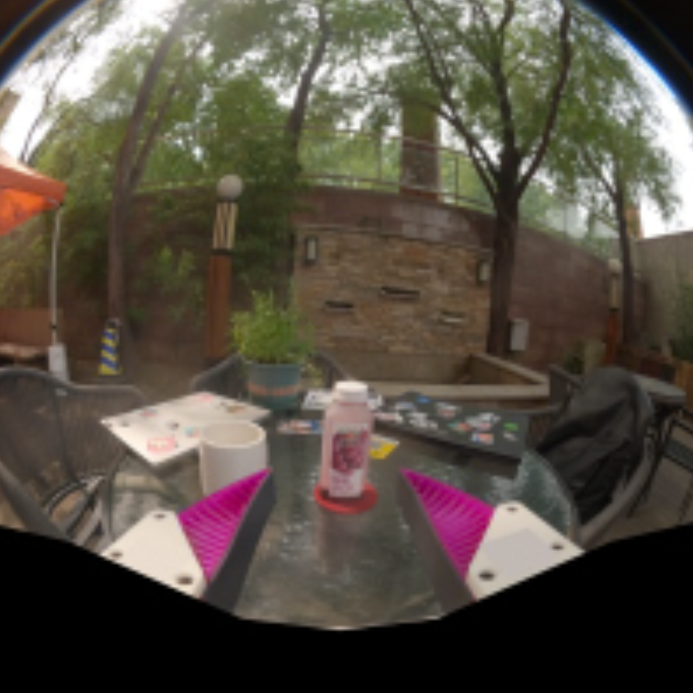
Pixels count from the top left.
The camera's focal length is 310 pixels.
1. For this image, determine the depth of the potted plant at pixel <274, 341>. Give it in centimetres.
68.0
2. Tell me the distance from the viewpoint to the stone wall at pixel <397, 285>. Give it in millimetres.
3369
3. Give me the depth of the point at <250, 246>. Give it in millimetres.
2639
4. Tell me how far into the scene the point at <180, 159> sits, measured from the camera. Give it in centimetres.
248.5
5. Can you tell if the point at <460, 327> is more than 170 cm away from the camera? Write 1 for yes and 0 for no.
1
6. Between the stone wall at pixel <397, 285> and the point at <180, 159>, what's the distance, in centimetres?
287.9
